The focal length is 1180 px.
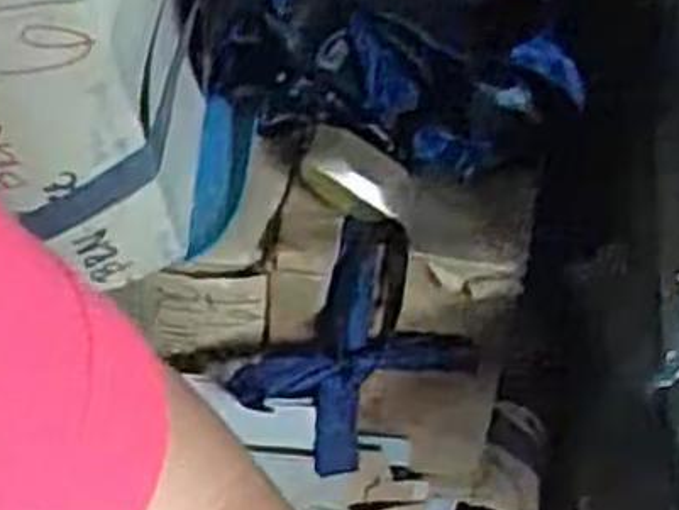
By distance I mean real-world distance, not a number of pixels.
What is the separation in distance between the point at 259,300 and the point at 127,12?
16.7 cm

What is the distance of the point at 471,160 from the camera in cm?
55.3

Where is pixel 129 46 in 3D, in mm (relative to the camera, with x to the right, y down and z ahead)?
(-73, -73, 412)

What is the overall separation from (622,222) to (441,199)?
3.19 inches

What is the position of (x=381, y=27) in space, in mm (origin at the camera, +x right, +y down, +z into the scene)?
(17, -95, 511)

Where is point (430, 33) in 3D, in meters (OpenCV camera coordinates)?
(0.037, -0.091, 0.508)

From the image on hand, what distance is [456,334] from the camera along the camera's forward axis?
0.534m

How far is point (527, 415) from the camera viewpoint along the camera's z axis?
25.07 inches

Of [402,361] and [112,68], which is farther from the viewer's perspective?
[402,361]

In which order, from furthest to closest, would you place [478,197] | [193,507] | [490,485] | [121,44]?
[490,485] > [478,197] > [121,44] > [193,507]

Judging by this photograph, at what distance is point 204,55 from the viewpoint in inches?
21.82

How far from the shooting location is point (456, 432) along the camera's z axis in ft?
1.979

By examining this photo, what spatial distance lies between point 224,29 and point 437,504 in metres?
0.265

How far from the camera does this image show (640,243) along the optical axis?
563 millimetres

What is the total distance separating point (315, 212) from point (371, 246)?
33 millimetres

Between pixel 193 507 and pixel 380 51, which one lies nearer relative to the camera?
pixel 193 507

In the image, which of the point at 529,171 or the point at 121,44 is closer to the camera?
the point at 121,44

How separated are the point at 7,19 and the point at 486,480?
1.150ft

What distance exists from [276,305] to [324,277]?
29 mm

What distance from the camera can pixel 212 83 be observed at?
0.567 m

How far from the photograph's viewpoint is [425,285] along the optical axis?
1.704 ft

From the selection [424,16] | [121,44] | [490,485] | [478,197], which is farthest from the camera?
[490,485]

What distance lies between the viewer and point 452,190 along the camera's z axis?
22.08 inches
